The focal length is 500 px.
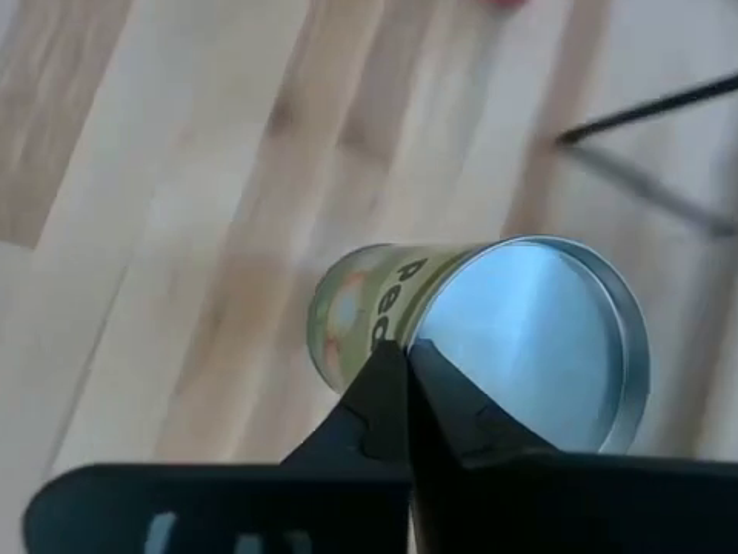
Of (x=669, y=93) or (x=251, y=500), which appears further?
(x=669, y=93)

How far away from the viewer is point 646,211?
410 mm

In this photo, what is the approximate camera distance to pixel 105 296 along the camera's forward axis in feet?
0.846

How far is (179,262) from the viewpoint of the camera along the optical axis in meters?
0.272

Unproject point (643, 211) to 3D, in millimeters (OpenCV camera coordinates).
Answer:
(219, -52, 409)

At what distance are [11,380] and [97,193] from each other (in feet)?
0.344

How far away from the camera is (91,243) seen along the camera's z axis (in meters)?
0.255

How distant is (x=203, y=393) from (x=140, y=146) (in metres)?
0.140

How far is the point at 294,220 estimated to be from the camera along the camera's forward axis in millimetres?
298

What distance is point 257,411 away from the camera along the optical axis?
290 millimetres

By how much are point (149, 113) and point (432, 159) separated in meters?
0.176

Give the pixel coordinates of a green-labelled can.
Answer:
(363, 320)

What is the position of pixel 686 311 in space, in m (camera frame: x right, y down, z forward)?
(0.266, 0.029, 0.428)

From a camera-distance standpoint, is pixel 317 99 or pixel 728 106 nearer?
pixel 317 99

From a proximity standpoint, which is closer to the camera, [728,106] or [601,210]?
[601,210]

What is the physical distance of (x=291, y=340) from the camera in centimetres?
29.8

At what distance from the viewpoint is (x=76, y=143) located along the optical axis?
252 mm

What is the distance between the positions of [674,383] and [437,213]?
0.854ft
